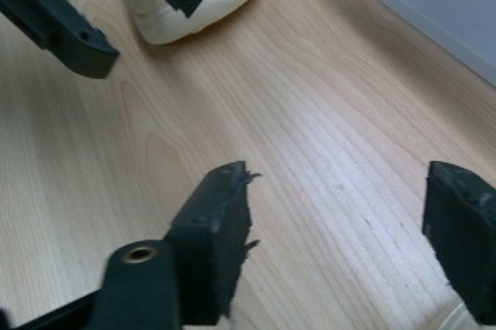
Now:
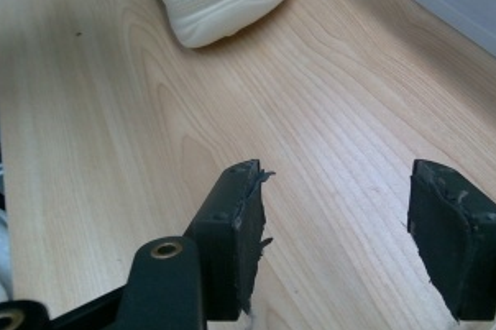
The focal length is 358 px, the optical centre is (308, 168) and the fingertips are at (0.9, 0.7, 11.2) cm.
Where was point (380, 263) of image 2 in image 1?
[344, 259]
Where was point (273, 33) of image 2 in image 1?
[240, 30]
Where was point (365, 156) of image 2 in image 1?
[330, 155]
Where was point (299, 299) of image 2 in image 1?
[264, 297]
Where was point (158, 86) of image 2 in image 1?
[122, 83]
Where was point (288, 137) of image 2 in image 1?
[254, 135]
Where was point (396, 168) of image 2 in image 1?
[360, 166]
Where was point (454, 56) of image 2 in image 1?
[417, 56]
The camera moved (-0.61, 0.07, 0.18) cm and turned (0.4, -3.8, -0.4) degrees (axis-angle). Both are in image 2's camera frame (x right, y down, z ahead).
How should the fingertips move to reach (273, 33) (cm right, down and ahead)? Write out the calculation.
Match in image 1: (240, 30)
Lens distortion: small
Without the rotation = (240, 30) rotated by (-0.4, 3.8, 0.4) degrees = (265, 34)
Shift in x = 265 - 273 = -8 px, too small to triangulate
Depth ≈ 27.5 cm
Right of the camera = (x - centre x) * depth / focal length = (273 - 308) * 27.5 / 358 = -2.7 cm
Down from the camera = (y - centre y) * depth / focal length = (33 - 168) * 27.5 / 358 = -10.4 cm
From the fingertips = (right, down, depth) - fingertips = (-2.7, -10.4, 27.5) - (0.9, 0.7, 11.2) = (-3.6, -11.1, 16.3) cm
Between the fingers? no
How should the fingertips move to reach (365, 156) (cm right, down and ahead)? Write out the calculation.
Match in image 1: (330, 155)
Lens distortion: small
Without the rotation = (330, 155) rotated by (-0.4, 3.8, 0.4) degrees = (354, 158)
Shift in x = 354 - 365 = -11 px
Pixels from centre = 354 - 308 = 46 px
Depth = (focal length * move right - pixels from centre * move ahead) / shift = (358 * (-0.61) - 46 * 0.18) / (-11) = (-218.38 - 8.28) / (-11) = -226.66 / (-11) = 20.6 cm
Right of the camera = (x - centre x) * depth / focal length = (365 - 308) * 20.6 / 358 = 3.3 cm
Down from the camera = (y - centre y) * depth / focal length = (156 - 168) * 20.6 / 358 = -0.7 cm
From the fingertips = (right, down, depth) - fingertips = (3.3, -0.7, 20.6) - (0.9, 0.7, 11.2) = (2.4, -1.4, 9.4) cm
Between the fingers? no
